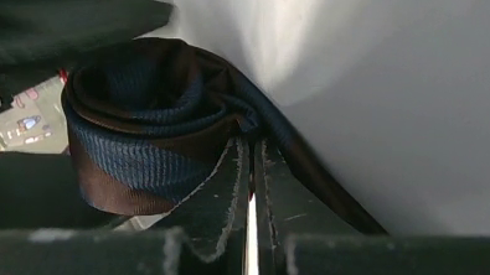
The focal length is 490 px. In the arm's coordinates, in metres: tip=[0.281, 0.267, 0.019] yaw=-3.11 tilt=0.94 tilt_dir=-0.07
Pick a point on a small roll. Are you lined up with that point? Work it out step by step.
Small roll: pixel (135, 124)
Where the gripper would land, going straight down: (254, 144)
Error right in the picture: about -0.018 m
Error up in the picture: about 0.014 m
Picture right, in the arm's axes = (cos(yaw), sin(yaw)) = (cos(-3.11), sin(-3.11)) = (-1.000, -0.032)
Picture up, in the arm's axes = (-sin(yaw), cos(yaw)) = (0.032, -1.000)
Move = error right * picture right + error up * picture up = -0.018 * (-1.000, -0.032) + 0.014 * (0.032, -1.000) = (0.018, -0.013) m
Target = tip + move = (0.281, 0.267) + (0.018, -0.013) = (0.299, 0.254) m
Distance to move = sqrt(0.018^2 + (-0.013)^2) = 0.022 m
Lined up (within 0.02 m)? 0.022 >= 0.02, so no
